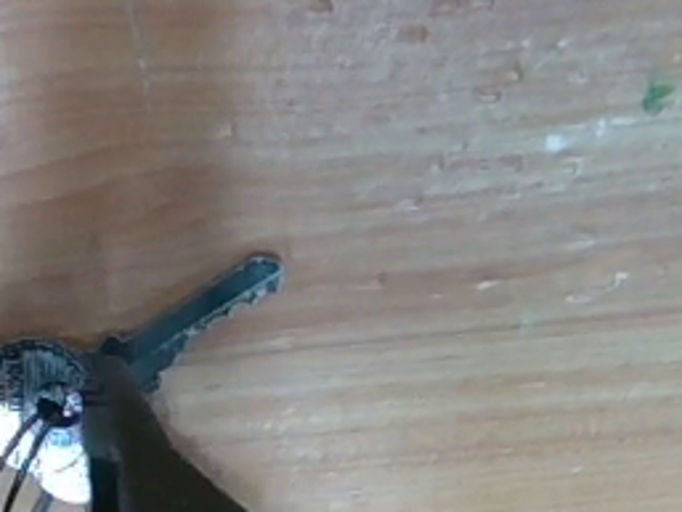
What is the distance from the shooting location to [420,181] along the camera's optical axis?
0.477 feet

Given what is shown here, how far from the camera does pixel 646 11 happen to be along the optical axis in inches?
5.45

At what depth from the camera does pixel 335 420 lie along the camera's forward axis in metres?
0.162

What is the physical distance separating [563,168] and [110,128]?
55 mm

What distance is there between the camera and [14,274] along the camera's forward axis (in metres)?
0.144

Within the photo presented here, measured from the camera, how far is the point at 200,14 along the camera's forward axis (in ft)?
0.427

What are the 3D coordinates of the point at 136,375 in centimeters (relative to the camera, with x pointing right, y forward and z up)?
(-2.8, 15.1, -1.6)

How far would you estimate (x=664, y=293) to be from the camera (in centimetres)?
15.9

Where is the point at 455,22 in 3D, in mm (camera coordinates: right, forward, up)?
(12, 136, 27)

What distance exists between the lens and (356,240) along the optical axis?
148 mm

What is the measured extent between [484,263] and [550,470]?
0.037m

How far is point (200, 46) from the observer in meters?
0.132

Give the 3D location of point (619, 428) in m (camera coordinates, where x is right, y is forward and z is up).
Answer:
(0.037, 0.169, -0.024)

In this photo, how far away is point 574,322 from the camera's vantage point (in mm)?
159
